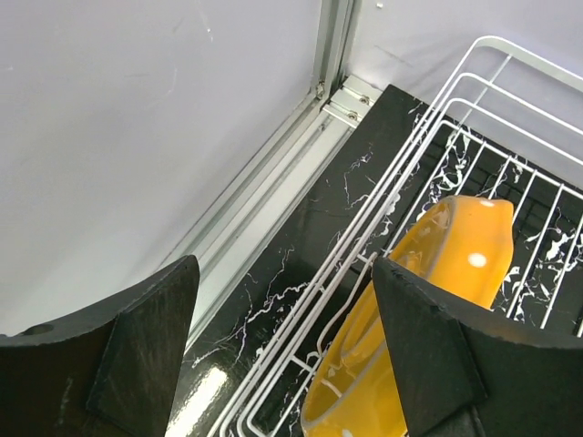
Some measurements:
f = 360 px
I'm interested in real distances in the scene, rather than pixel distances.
As the crow flies, the point at (546,128) to the point at (485,320) is 363 mm.
Of the point at (485,320) and the point at (546,128), the more distant from the viewpoint is the point at (546,128).
The scene depth at the point at (208,182) is 369 mm.
Between the point at (19,68) and the point at (324,214), the one that comes first in depth is the point at (19,68).
As far as I can tell, the point at (160,303) is 105 mm from the camera.
Relative to the camera, the point at (514,421) sits at a depth of 64 mm.
Measured point to point, the point at (160,303) and the point at (208,182) are 276 mm apart.
